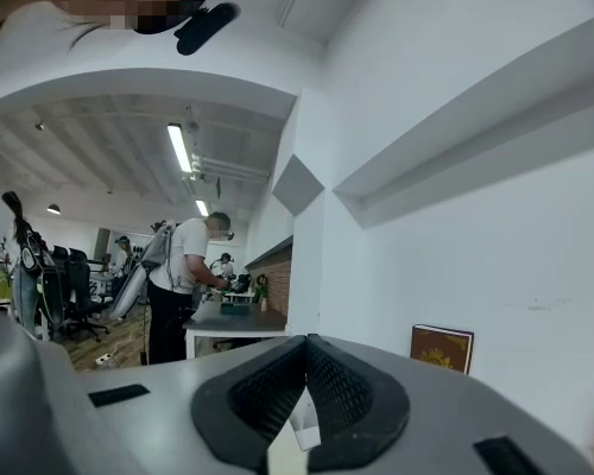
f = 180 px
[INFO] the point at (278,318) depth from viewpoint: 1.4 metres.
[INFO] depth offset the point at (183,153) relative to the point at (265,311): 0.7 metres.
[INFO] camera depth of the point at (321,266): 0.7 metres.
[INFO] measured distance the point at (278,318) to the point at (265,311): 0.3 metres.
